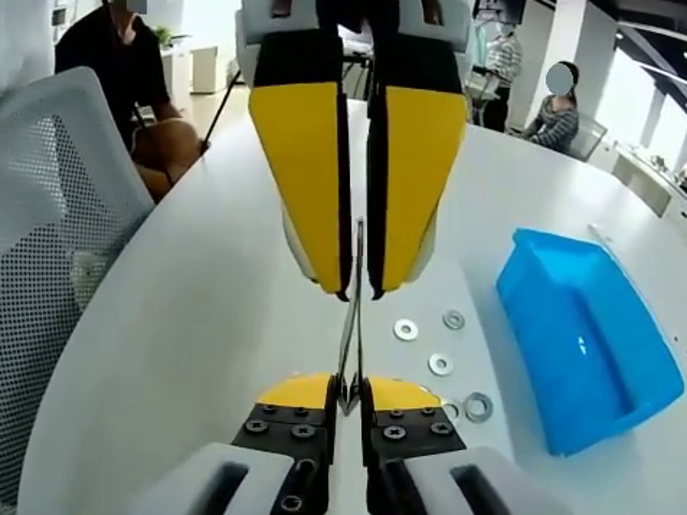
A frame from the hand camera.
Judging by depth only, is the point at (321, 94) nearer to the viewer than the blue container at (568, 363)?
yes

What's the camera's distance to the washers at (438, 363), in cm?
About 17.3cm from the camera.

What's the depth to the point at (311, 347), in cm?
The camera is 17.1cm from the point at (311, 347).

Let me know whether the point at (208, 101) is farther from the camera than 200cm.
yes

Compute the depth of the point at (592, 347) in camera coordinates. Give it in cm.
It's about 18.4cm away.

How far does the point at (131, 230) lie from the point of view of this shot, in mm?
About 228mm.

